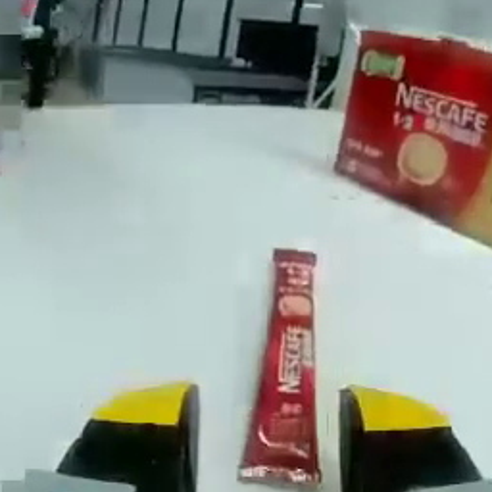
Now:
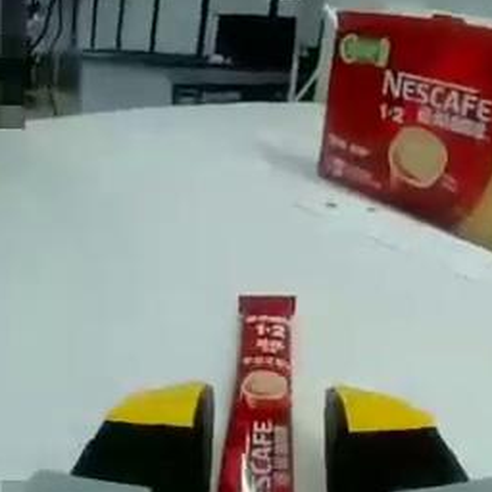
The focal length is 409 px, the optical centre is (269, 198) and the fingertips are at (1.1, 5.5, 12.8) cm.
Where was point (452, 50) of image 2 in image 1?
[456, 69]
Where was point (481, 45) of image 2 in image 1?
[479, 65]
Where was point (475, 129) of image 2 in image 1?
[472, 138]
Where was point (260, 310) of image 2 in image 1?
[289, 259]
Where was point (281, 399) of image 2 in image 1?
[308, 316]
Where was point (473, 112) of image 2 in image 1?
[471, 123]
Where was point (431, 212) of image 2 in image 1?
[432, 207]
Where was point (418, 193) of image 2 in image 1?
[421, 190]
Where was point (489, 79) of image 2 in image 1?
[485, 96]
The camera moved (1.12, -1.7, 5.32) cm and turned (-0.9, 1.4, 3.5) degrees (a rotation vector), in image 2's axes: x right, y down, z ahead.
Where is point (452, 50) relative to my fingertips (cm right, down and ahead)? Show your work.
Same point in image 1: (456, 69)
Lens distortion: large, but it has little effect on this depth
Without the rotation = (456, 69) rotated by (0.9, -1.4, -3.5) degrees = (437, 52)
Disparity in x = 437 - 452 = -15 px
Pixels from centre = 437 - 269 = 168 px
Depth = (focal length · move right - pixels from centre · move ahead) / disparity = (409 · 1.12 - 168 · 5.32) / (-15) = (458.08 - 893.76) / (-15) = -435.68 / (-15) = 29.0 cm
Right of the camera ≈ 14.7 cm
Down from the camera ≈ -11.9 cm
Offset = (right, down, depth) - fingertips = (14.7, -11.9, 29.0) - (1.1, 5.5, 12.8) = (13.6, -17.4, 16.2) cm
If I closed now, would that point be between the fingertips? no
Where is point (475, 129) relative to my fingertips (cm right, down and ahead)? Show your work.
Same point in image 1: (472, 138)
Lens distortion: large, but it has little effect on this depth
Without the rotation = (472, 138) rotated by (0.9, -1.4, -3.5) degrees = (456, 120)
Disparity in x = 456 - 475 = -19 px
Pixels from centre = 456 - 269 = 187 px
Depth = (focal length · move right - pixels from centre · move ahead) / disparity = (409 · 1.12 - 187 · 5.32) / (-19) = (458.08 - 994.84) / (-19) = -536.76 / (-19) = 28.3 cm
Right of the camera ≈ 15.9 cm
Down from the camera ≈ -5.3 cm
Offset = (right, down, depth) - fingertips = (15.9, -5.3, 28.3) - (1.1, 5.5, 12.8) = (14.8, -10.8, 15.5) cm
If I closed now, would that point be between the fingertips? no
